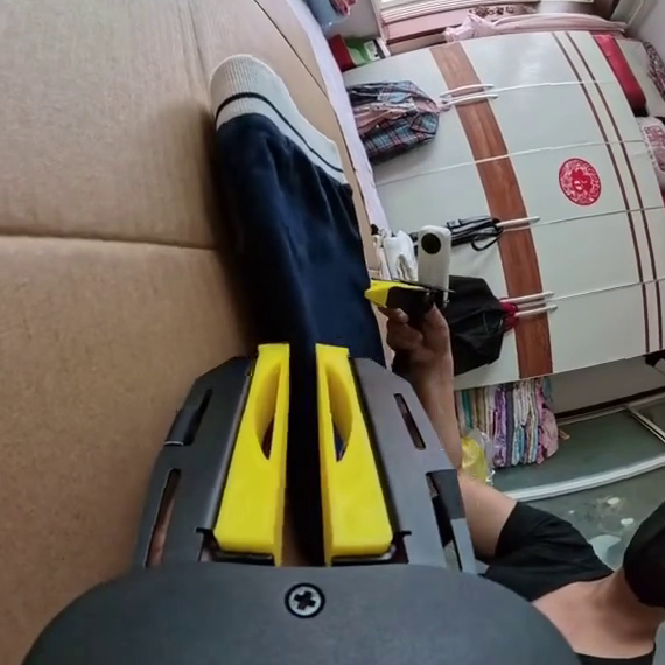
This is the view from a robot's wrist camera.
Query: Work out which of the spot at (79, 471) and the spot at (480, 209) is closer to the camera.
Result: The spot at (79, 471)
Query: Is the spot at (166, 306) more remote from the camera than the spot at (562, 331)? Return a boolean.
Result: False
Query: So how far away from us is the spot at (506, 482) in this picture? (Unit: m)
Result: 2.54 metres
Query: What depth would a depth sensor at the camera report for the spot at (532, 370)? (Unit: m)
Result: 2.56 metres
